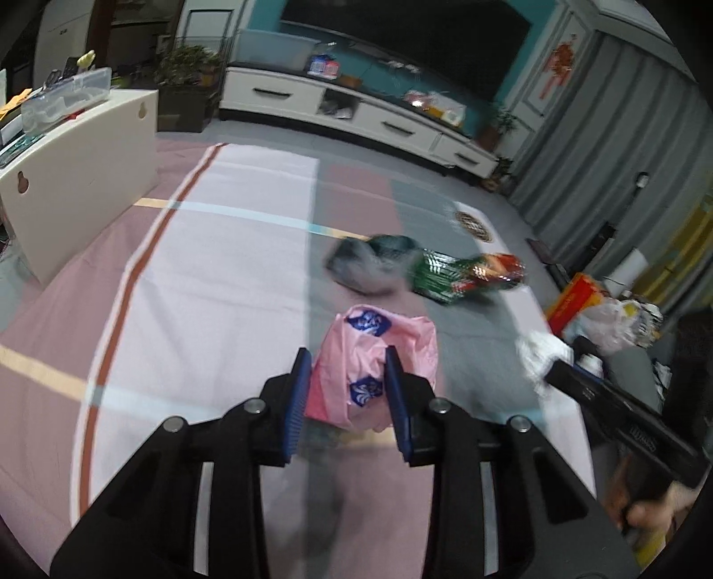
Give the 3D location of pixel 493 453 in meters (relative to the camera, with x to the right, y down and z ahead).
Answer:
(0.044, 0.050, 0.062)

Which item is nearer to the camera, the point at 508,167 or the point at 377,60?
the point at 377,60

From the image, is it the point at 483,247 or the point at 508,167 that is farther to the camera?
the point at 508,167

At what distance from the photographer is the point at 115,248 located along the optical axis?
0.18 m

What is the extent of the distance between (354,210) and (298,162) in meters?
0.12

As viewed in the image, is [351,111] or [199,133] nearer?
[199,133]

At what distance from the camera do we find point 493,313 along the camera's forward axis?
311mm

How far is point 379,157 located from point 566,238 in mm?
1694

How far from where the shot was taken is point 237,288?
0.696 feet

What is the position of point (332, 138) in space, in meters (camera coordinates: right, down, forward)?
(-0.087, -0.981, 1.621)

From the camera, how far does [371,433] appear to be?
174mm

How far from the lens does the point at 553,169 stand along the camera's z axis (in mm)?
1788

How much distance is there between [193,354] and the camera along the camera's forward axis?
0.17m

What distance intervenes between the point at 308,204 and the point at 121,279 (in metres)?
0.22

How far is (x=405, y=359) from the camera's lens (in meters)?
0.12

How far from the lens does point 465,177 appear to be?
6.620ft

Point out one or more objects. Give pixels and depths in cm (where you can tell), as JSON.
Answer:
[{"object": "white low cabinet", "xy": [80, 177]}, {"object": "white TV stand", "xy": [356, 116], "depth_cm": 149.0}, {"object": "white paper", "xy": [541, 351], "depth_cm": 14.2}, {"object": "pink plastic bag", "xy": [369, 356], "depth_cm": 11.3}]

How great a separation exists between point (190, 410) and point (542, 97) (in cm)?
294.0
